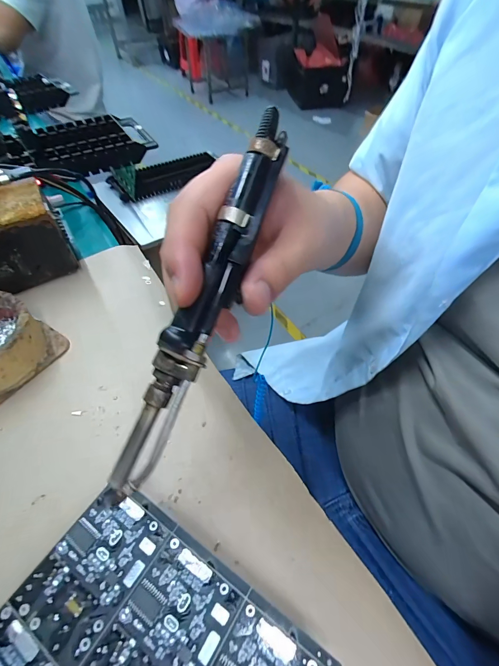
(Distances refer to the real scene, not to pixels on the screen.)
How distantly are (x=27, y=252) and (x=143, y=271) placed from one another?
0.340ft

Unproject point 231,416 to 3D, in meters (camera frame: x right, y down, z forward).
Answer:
(-0.014, 0.063, 0.241)

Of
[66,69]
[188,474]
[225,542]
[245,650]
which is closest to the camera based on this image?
[245,650]

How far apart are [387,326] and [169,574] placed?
0.731 feet

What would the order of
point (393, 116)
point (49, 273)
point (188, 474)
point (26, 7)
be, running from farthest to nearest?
point (26, 7)
point (49, 273)
point (393, 116)
point (188, 474)

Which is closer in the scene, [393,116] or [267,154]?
[267,154]

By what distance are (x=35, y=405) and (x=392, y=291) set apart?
0.964 ft

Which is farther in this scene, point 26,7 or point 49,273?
point 26,7

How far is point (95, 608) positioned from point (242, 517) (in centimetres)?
8.3

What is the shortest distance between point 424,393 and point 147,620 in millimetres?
217

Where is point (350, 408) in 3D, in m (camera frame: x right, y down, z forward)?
(0.101, 0.075, 0.317)

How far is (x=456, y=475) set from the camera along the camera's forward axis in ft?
0.712

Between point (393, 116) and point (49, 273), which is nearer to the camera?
point (393, 116)

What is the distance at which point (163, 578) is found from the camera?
0.155 metres

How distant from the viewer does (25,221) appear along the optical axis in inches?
10.88

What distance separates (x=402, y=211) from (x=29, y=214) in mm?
311

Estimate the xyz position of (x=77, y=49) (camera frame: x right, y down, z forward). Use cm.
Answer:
(-57.2, -93.8, 105.3)

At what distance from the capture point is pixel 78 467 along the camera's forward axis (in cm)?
21.5

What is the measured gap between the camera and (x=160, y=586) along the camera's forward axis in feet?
0.501

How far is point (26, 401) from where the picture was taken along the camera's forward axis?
0.243 m

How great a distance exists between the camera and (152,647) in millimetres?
140

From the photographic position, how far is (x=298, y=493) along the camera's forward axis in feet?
0.690

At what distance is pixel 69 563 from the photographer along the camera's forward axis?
0.521 ft
